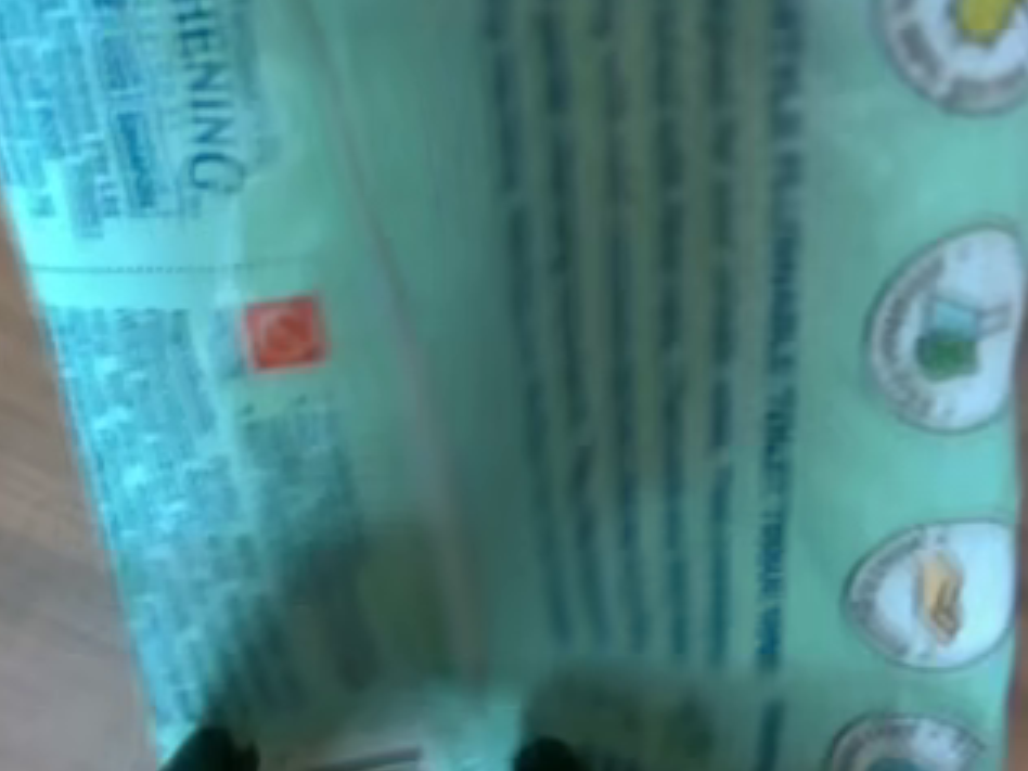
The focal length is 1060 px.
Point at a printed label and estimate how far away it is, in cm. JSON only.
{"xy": [948, 313], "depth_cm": 9.2}
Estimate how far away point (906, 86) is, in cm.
8.7
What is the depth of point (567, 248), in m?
0.094
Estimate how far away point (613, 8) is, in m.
0.087
